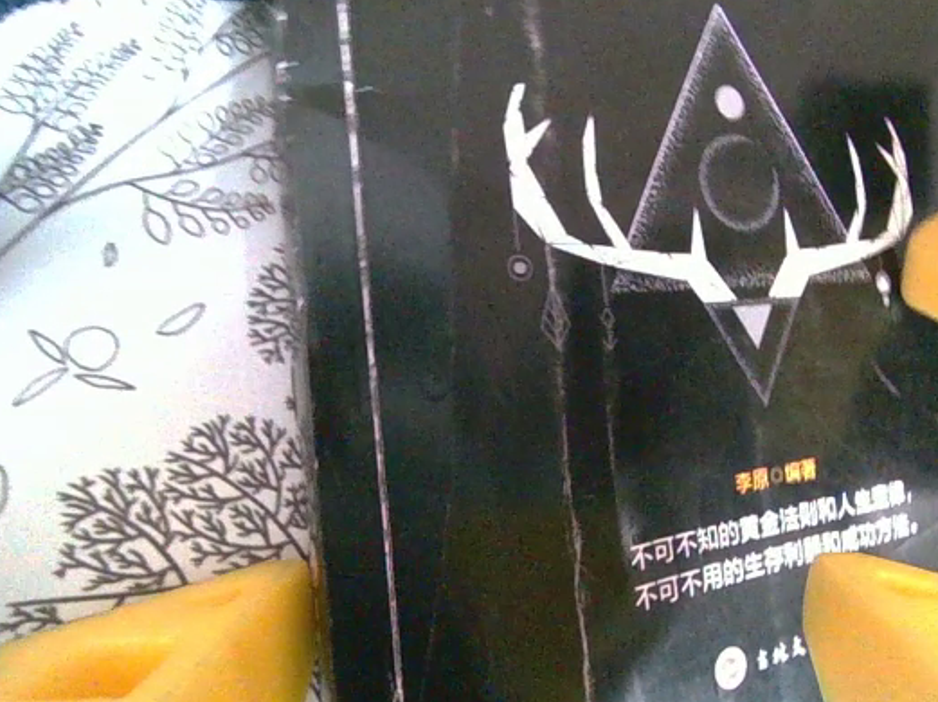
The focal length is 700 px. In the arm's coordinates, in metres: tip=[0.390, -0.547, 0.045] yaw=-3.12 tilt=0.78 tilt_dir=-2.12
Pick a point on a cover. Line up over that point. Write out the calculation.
Cover: at (692, 168)
Going straight down, the gripper lands at: (553, 583)
Gap right in the picture ~ 0.022 m
Gap up in the picture ~ 0.063 m
Picture right, in the arm's axes = (cos(yaw), sin(yaw)) = (cos(-3.12), sin(-3.12)) = (-1.000, -0.022)
Picture up, in the arm's axes = (-sin(yaw), cos(yaw)) = (0.022, -1.000)
Move = gap right * picture right + gap up * picture up = 0.022 * (-1.000, -0.022) + 0.063 * (0.022, -1.000) = (-0.021, -0.063) m
Goal = tip + move = (0.390, -0.547) + (-0.021, -0.063) = (0.369, -0.610) m
Distance to move = sqrt((-0.021)**2 + (-0.063)**2) = 0.066 m
Lined up before the move (within 0.02 m)? 0.066 >= 0.02, so no
